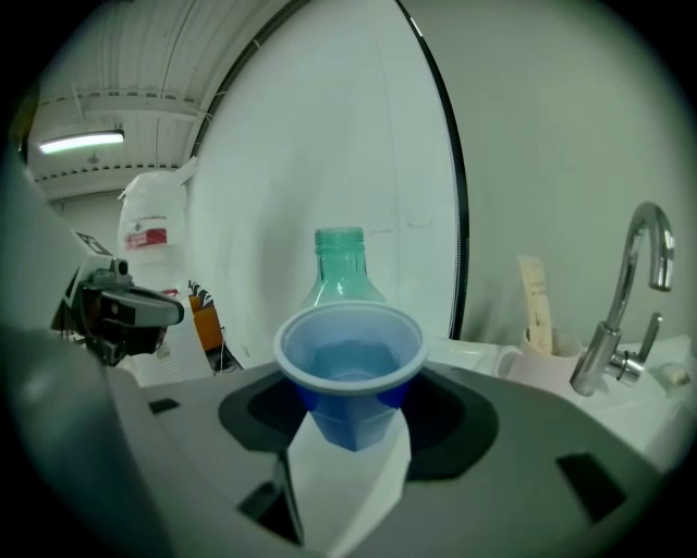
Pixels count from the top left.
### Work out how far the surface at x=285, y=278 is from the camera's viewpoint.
Maybe 48.8 cm.

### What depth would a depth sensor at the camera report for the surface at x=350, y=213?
32.5 cm, roughly.

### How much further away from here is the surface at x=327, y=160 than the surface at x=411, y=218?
About 7.3 cm.

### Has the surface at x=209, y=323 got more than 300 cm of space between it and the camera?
No.

